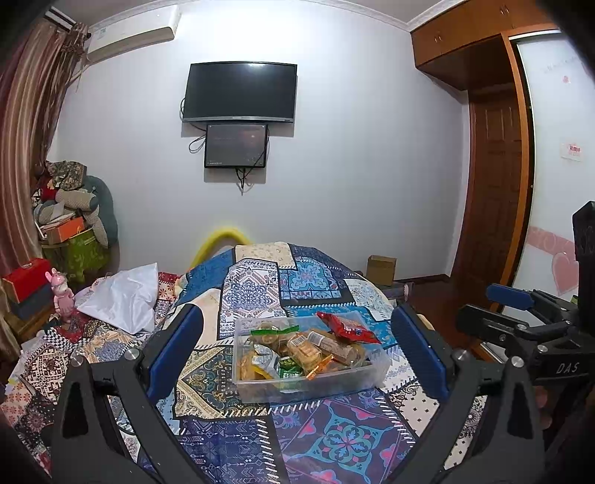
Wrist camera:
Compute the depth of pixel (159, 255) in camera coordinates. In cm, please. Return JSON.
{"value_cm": 144.9}

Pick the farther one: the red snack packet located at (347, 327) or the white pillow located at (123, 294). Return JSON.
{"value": "white pillow"}

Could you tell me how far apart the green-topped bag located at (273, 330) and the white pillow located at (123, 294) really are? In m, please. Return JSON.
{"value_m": 0.785}

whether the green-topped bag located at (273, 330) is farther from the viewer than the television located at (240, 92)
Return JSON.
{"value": false}

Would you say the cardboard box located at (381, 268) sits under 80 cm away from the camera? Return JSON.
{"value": false}

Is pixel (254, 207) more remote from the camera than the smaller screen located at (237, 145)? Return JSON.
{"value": true}

